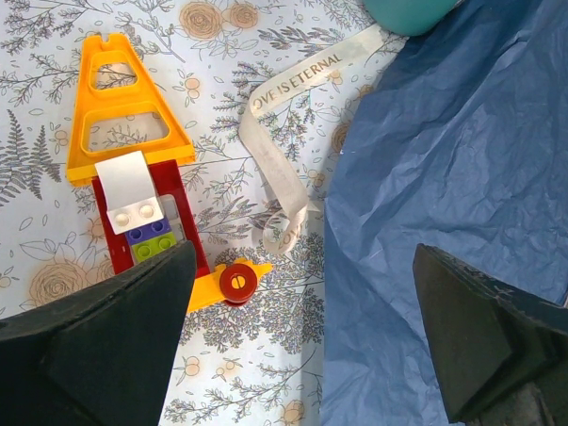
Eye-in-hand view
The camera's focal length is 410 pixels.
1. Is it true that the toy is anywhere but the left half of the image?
no
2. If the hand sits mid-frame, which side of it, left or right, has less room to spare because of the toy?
left
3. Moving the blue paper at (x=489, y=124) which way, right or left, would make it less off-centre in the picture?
left
